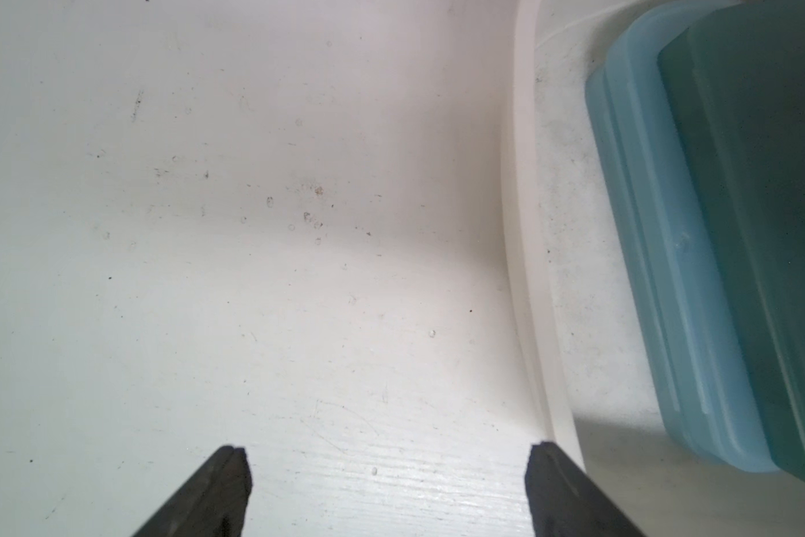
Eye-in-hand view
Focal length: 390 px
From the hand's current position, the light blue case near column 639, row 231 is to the right.
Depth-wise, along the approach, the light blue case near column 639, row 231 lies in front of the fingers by 12.1 centimeters.
